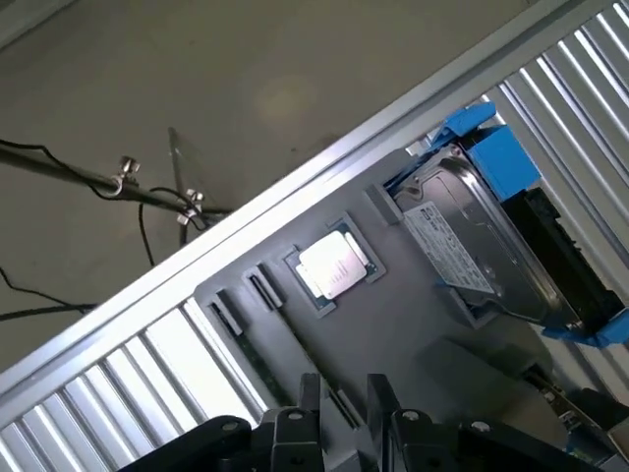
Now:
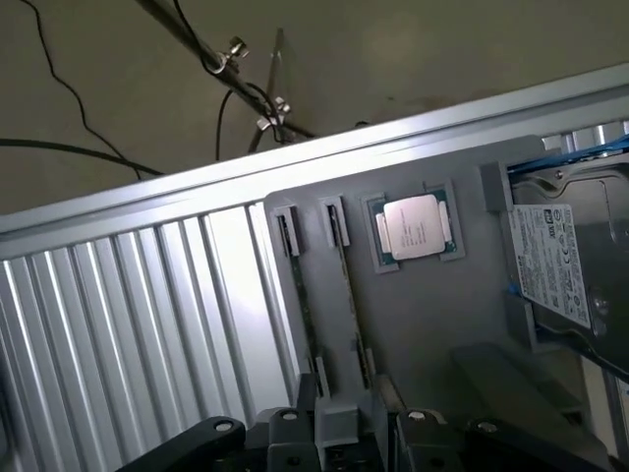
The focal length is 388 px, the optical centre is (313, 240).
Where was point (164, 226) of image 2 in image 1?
[108, 358]
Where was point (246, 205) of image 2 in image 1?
[179, 305]
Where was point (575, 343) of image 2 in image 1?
[495, 309]
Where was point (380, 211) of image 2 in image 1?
[298, 263]
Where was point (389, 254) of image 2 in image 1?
[322, 296]
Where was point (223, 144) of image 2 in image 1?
[154, 249]
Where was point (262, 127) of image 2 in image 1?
[184, 221]
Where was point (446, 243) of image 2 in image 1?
[366, 266]
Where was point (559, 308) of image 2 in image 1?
[471, 284]
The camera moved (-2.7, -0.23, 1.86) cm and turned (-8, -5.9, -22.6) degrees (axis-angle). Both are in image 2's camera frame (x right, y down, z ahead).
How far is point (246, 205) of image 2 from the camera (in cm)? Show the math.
Match in image 1: (179, 305)
Lens distortion: small
Corrected for the turn = (179, 305) rotated by (8, 5.9, 22.6) degrees = (218, 204)
Parallax in x = 218 − 246 = -28 px
Pixels from centre = 218 − 313 = -95 px
Depth = (focal length × move right − pixels from centre × move ahead) / parallax = (388 × (-2.7) − (-95) × 1.86) / (-28) = (-1047.6 − (-176.7)) / (-28) = -870.9 / (-28) = 31.1 cm
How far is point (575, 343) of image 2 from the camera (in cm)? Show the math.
Match in image 1: (495, 309)
Lens distortion: small
Corrected for the turn = (495, 309) rotated by (8, 5.9, 22.6) degrees = (508, 331)
Parallax in x = 508 − 575 = -67 px
Pixels from centre = 508 − 313 = 195 px
Depth = (focal length × move right − pixels from centre × move ahead) / parallax = (388 × (-2.7) − 195 × 1.86) / (-67) = (-1047.6 − 362.7) / (-67) = -1410.3 / (-67) = 21.0 cm
